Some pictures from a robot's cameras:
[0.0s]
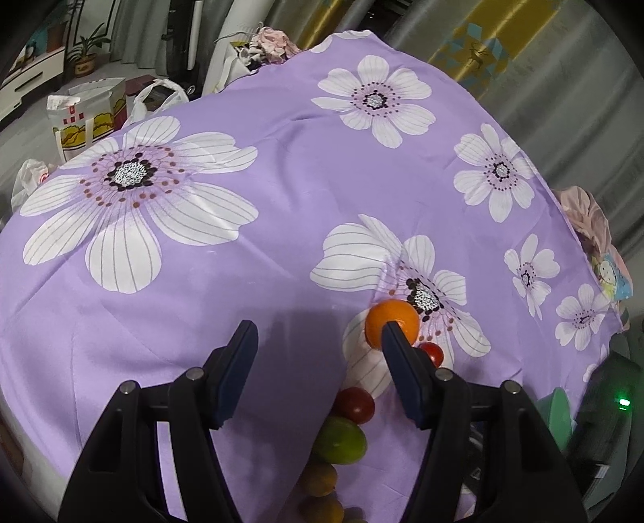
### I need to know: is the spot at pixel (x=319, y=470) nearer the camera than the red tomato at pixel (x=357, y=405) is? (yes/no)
Yes

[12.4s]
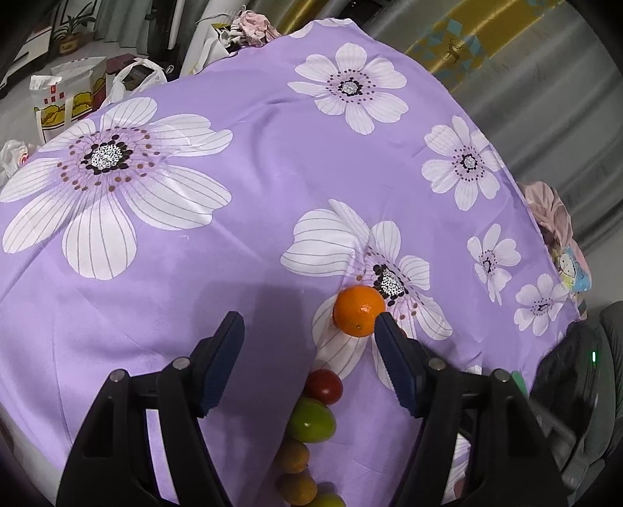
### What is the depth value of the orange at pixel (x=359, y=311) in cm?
18.1 centimetres

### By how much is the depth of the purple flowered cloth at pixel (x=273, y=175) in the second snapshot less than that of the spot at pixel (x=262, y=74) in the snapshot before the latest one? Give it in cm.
13.5 centimetres

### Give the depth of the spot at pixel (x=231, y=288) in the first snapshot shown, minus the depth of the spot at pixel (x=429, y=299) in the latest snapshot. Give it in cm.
-11.2 centimetres

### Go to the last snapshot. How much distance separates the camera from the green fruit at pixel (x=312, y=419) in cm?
12.2 centimetres

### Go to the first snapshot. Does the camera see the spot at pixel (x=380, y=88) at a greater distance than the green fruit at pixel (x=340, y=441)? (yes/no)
Yes

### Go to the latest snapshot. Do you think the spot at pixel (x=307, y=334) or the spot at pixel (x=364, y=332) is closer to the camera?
The spot at pixel (x=307, y=334)

